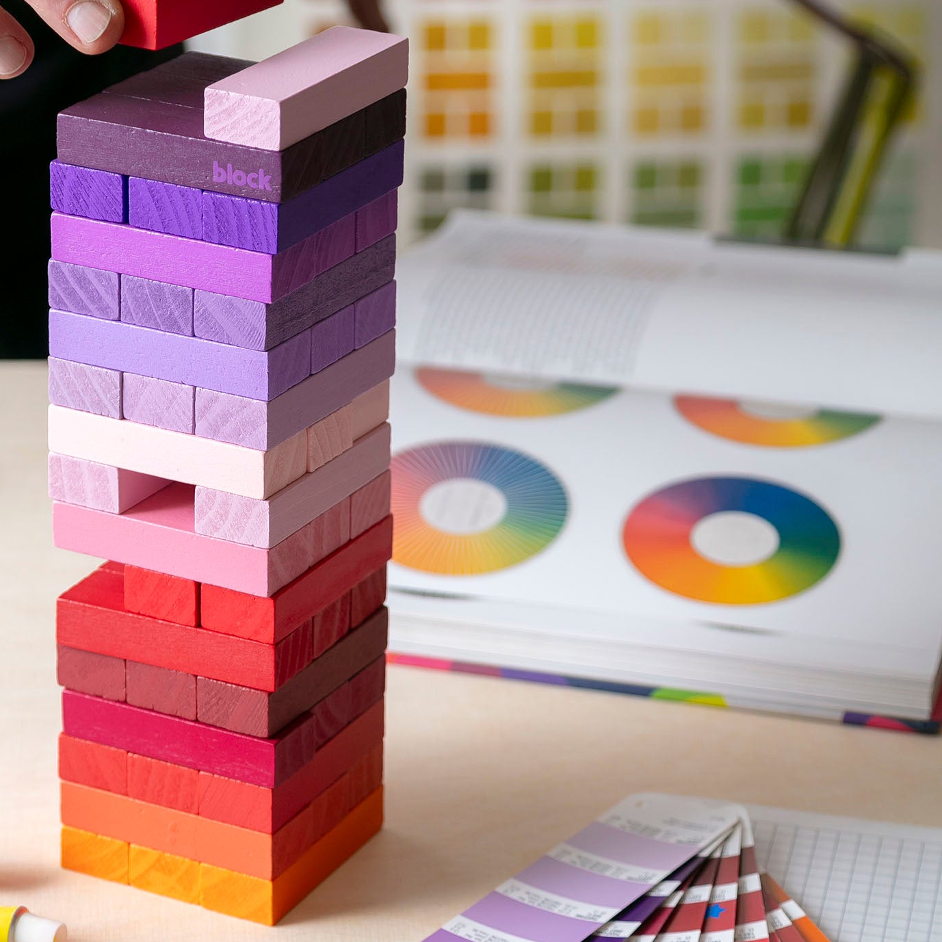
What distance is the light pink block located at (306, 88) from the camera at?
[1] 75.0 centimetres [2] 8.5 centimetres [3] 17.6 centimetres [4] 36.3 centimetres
[1] 75.0 centimetres
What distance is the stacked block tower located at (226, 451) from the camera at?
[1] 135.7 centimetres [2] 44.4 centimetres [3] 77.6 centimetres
[3] 77.6 centimetres
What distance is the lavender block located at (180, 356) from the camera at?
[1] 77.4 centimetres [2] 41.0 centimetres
[1] 77.4 centimetres
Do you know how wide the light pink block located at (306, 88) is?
2.5 centimetres
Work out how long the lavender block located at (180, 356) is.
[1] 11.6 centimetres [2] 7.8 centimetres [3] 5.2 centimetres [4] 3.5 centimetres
[2] 7.8 centimetres
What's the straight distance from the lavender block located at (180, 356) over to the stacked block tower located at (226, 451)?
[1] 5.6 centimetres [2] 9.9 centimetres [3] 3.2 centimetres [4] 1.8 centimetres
[3] 3.2 centimetres
